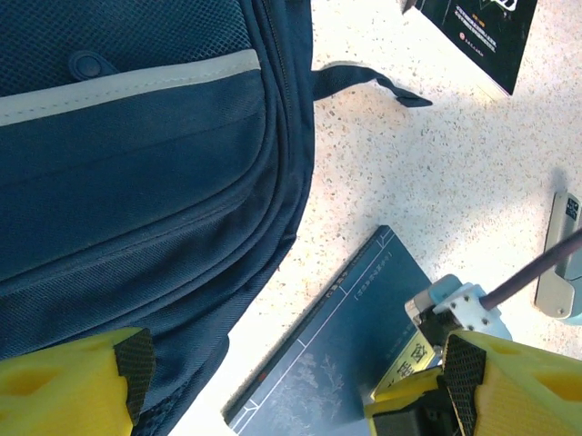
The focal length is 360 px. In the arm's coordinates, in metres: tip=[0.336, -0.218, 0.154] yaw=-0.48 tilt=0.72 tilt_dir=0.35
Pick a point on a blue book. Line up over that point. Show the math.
Blue book: pixel (336, 364)
Where the gripper would land: (206, 296)
Error right in the image ~ 0.116 m
Error up in the image ~ -0.071 m
Image right, in the arm's axes = (cos(yaw), sin(yaw)) = (cos(-0.48), sin(-0.48)) = (0.887, -0.462)
Image up, in the arm's axes = (-sin(yaw), cos(yaw)) = (0.462, 0.887)
Move = error right * image right + error up * image up = 0.116 * (0.887, -0.462) + (-0.071) * (0.462, 0.887) = (0.070, -0.117) m
New position = tip + move = (0.336, -0.218) + (0.070, -0.117) = (0.406, -0.335) m
Distance to move = sqrt(0.070**2 + (-0.117)**2) = 0.136 m
Lined up already (within 0.02 m)? 0.136 >= 0.02, so no
